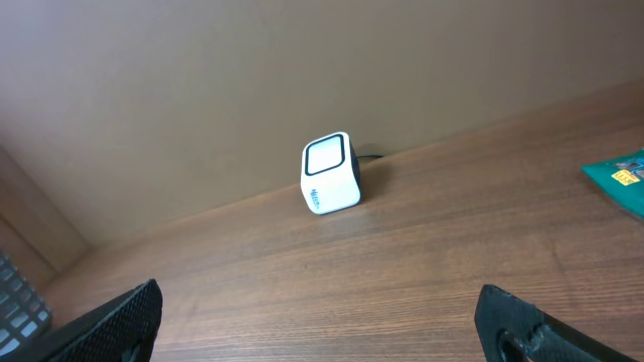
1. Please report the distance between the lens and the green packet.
About 32.2 cm.
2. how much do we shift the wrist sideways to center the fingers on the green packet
About 29.5 cm right, I think.
